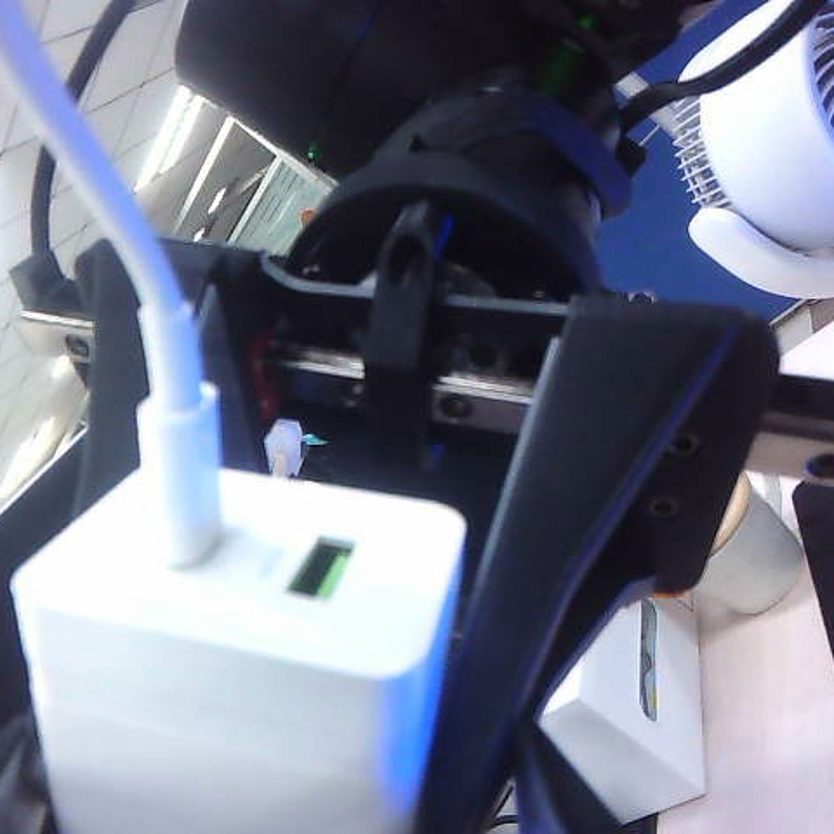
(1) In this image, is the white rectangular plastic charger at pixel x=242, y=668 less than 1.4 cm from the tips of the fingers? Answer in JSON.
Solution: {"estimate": false}
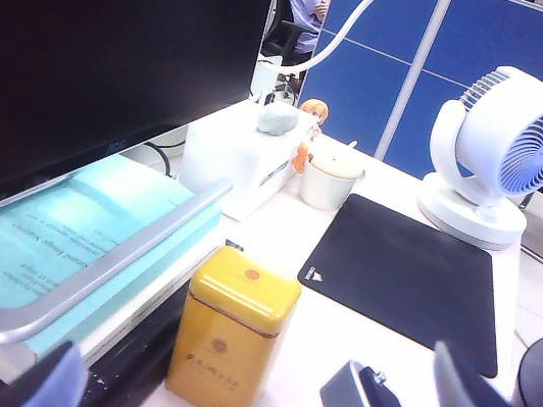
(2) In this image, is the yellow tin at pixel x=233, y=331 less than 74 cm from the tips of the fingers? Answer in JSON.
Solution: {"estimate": true}
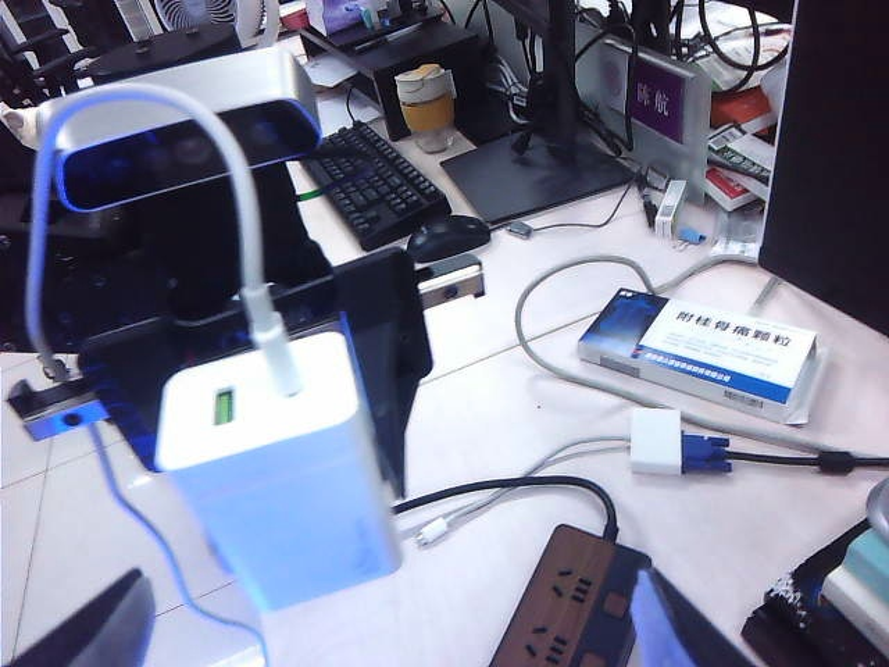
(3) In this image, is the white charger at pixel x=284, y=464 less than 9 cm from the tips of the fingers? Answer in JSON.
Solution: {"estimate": true}
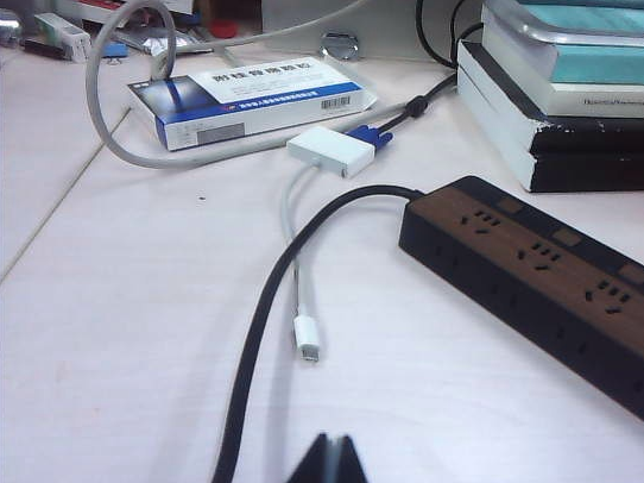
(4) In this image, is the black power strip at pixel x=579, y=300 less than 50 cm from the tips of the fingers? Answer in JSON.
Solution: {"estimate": true}
